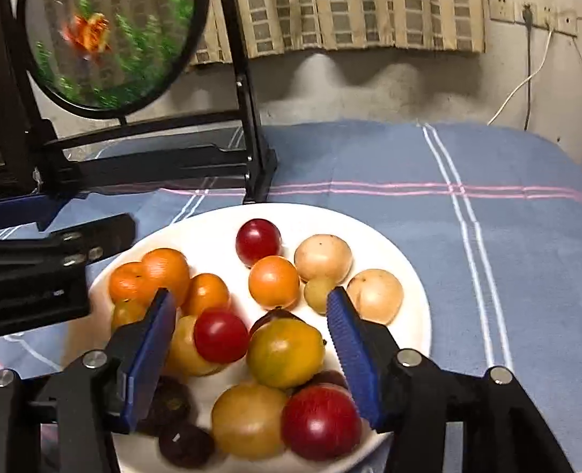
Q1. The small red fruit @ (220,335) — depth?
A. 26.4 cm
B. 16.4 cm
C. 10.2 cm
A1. B

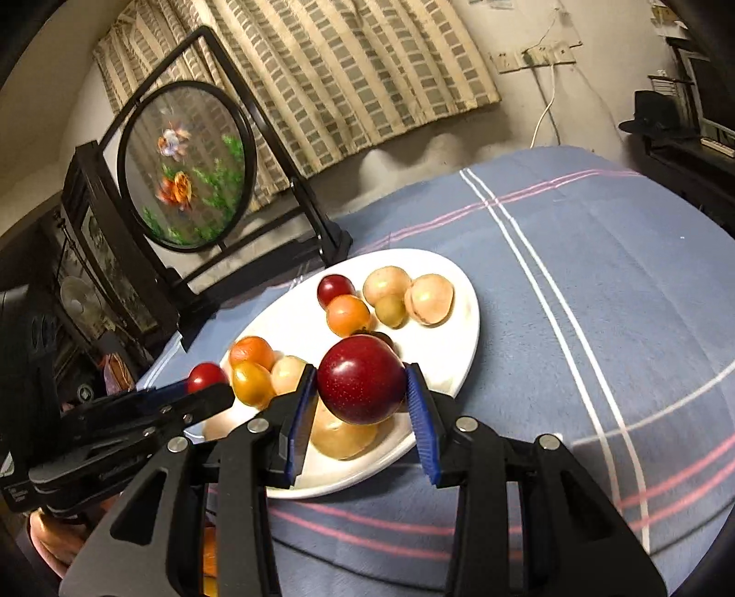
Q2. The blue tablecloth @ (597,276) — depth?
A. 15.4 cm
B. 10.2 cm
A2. A

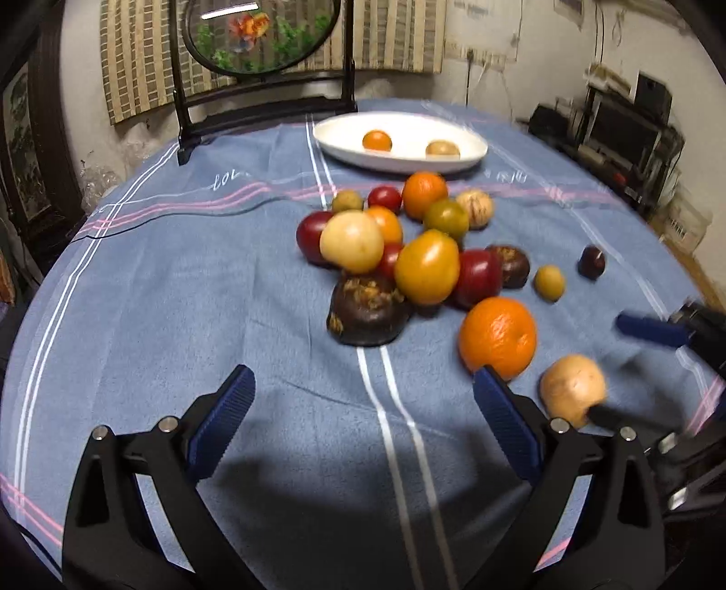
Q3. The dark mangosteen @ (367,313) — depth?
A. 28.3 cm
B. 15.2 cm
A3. B

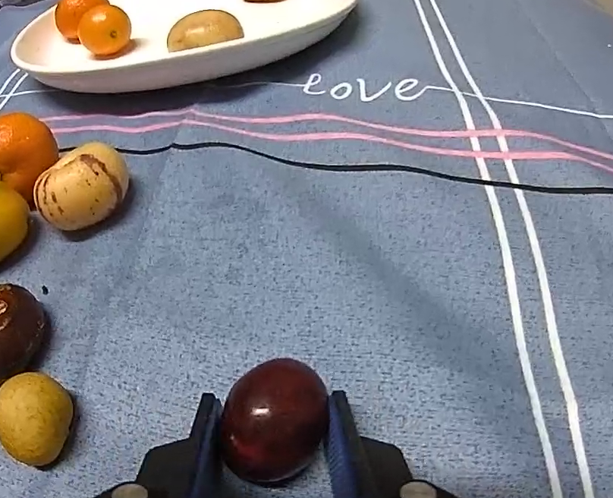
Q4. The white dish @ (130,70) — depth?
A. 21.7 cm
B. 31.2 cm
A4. A

